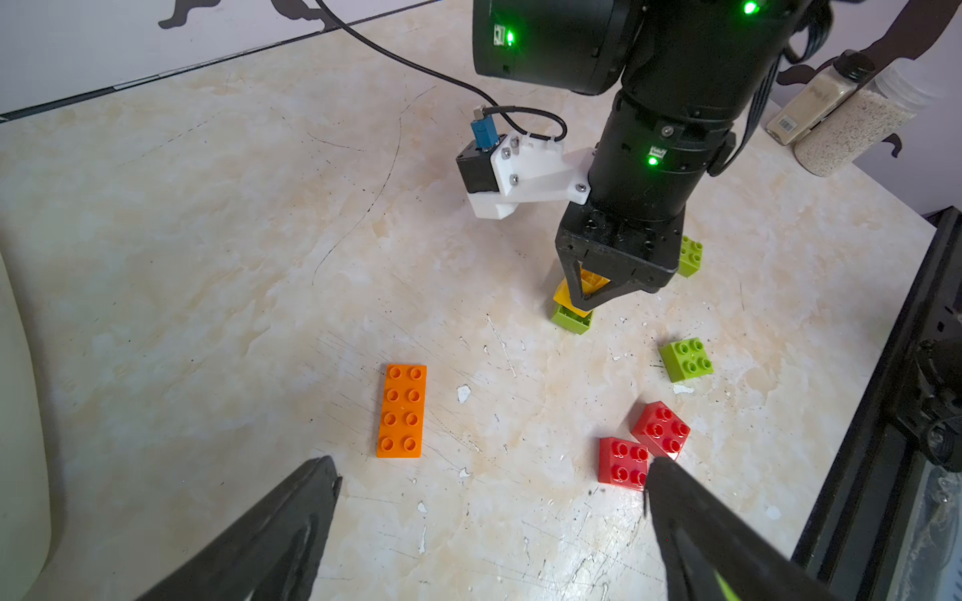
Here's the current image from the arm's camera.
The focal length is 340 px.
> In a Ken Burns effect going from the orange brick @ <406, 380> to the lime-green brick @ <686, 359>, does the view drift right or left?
right
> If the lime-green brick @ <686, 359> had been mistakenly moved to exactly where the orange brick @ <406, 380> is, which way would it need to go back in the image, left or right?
right
